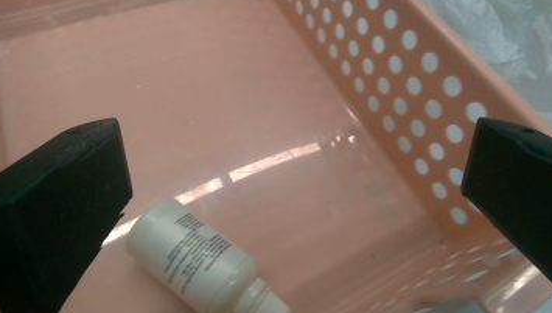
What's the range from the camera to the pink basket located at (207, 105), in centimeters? Its depth is about 21.0 centimeters.
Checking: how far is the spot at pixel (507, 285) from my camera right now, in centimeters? 8.8 centimeters or so.
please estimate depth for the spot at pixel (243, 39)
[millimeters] That's 239 millimeters.
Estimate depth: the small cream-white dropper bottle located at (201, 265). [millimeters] Close to 137 millimeters.
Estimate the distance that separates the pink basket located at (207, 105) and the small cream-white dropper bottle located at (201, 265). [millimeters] I'd say 106 millimeters.
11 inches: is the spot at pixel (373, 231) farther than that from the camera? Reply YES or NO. NO
